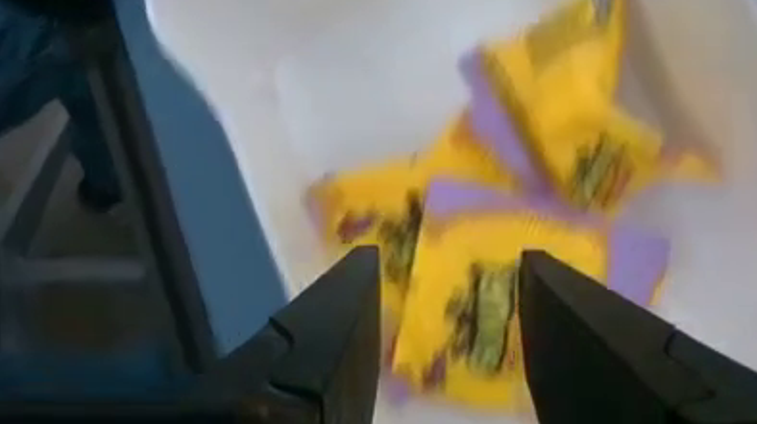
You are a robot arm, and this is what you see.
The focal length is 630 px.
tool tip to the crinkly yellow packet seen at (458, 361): 10 cm
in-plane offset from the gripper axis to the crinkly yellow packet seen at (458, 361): right: 1 cm, then down: 8 cm
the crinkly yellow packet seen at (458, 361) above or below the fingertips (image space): below
